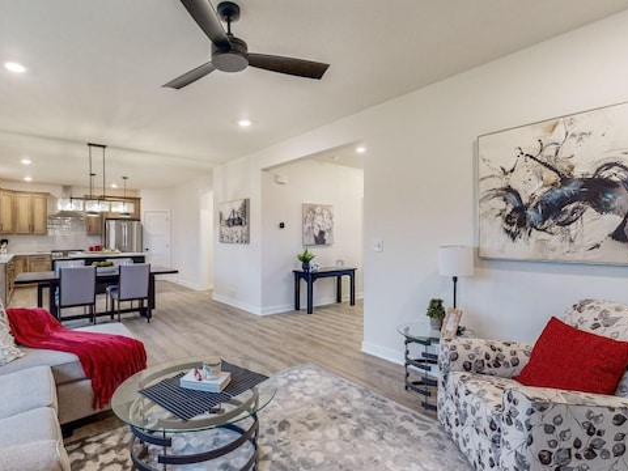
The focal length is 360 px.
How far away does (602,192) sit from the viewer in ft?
7.53

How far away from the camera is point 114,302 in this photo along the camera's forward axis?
611 cm

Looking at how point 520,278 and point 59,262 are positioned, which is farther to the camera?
point 59,262

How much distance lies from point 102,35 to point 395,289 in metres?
3.20

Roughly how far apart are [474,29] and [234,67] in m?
1.61

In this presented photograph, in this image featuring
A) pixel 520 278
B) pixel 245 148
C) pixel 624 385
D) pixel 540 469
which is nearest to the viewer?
pixel 540 469

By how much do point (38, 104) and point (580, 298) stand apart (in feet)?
16.6

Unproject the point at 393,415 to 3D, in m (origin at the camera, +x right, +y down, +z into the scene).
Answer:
(0.56, 1.28, 2.56)

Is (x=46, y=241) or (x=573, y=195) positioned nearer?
(x=573, y=195)

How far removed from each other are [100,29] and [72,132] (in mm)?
2882

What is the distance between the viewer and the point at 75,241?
9592 millimetres

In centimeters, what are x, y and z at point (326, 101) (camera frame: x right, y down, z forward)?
(13, -137, 367)

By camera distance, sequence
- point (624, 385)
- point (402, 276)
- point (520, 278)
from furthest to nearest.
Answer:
point (402, 276), point (520, 278), point (624, 385)

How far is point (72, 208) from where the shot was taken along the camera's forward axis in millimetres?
6576

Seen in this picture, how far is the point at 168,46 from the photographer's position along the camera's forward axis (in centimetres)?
258

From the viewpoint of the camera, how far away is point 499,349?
7.35 ft

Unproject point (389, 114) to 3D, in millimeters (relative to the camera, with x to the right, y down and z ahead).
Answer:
(770, -1240, 3692)

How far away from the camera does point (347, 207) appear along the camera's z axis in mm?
6857

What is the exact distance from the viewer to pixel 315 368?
11.3ft

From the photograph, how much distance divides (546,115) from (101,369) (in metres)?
3.61

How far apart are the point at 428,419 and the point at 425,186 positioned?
6.40 feet

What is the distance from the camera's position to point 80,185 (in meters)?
9.38

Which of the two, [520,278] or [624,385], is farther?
[520,278]
